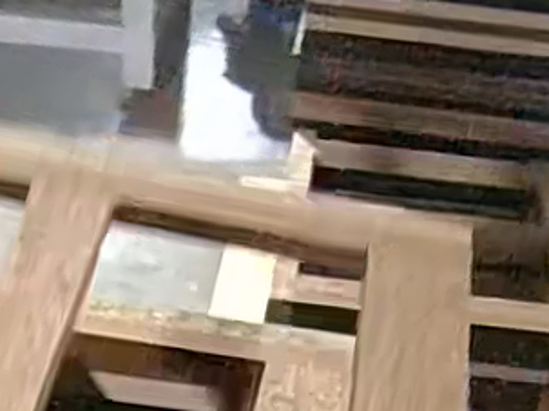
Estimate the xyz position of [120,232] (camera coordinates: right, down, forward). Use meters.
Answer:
(-0.320, 0.056, 2.341)

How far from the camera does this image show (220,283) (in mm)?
2266

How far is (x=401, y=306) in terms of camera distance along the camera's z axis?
1.728 feet

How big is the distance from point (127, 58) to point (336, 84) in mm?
1477

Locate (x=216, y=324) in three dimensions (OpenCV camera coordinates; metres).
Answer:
(-0.034, 0.070, 0.665)

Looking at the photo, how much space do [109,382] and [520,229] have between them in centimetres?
89.5

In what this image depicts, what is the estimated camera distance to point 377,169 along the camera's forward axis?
5.074 feet

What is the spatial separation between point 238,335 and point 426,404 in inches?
7.50

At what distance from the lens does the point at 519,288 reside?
1438mm

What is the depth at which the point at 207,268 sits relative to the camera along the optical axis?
2287 millimetres

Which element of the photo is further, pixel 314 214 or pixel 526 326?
pixel 526 326

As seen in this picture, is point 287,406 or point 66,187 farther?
point 287,406

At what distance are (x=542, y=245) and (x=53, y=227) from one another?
1.008 m

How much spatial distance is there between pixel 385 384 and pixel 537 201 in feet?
3.274

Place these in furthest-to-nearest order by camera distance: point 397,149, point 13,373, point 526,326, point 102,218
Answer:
point 397,149 > point 526,326 > point 102,218 > point 13,373

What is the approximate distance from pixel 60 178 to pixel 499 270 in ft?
3.296

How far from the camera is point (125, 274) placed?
2.291m

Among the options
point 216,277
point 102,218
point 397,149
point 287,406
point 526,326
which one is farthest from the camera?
point 216,277

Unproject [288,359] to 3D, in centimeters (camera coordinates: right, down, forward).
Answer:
(0.8, 8.7, 64.0)

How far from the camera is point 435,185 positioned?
4.997 ft

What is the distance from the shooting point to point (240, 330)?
0.660 meters

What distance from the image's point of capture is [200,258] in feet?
7.523

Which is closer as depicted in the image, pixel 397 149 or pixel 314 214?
pixel 314 214
